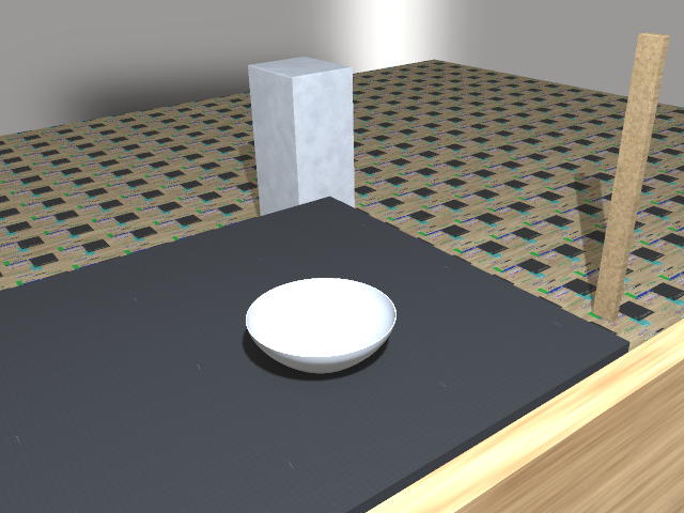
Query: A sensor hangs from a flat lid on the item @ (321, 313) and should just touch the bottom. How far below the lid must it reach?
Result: 54 mm.
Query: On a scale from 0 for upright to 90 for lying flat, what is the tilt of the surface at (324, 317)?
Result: 51 degrees.
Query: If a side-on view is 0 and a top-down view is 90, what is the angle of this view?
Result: 27 degrees.
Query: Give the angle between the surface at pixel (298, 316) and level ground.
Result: 43 degrees.
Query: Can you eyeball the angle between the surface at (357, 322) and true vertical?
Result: 48 degrees.
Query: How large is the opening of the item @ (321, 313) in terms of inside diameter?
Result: 201 mm.
